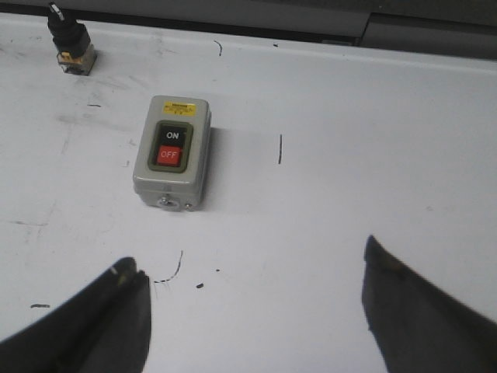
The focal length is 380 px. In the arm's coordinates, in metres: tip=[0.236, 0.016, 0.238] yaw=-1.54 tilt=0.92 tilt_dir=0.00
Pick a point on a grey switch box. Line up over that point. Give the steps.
Grey switch box: at (172, 158)
Where the gripper would land: (249, 368)
Error right in the image ≈ -0.063 m
Error up in the image ≈ 0.154 m
Image right, in the arm's axes = (cos(yaw), sin(yaw)) = (cos(-1.54), sin(-1.54)) = (0.031, -1.000)
Image up, in the arm's axes = (-sin(yaw), cos(yaw)) = (1.000, 0.031)
Move = error right × image right + error up × image up = -0.063 × (0.031, -1.000) + 0.154 × (1.000, 0.031) = (0.152, 0.068) m
Goal = tip + move = (0.236, 0.016) + (0.152, 0.068) = (0.388, 0.084) m
Length of the move = √(0.152² + 0.068²) = 0.167 m
Lined up before moving (within 0.02 m)? 0.167 ≥ 0.02, so no
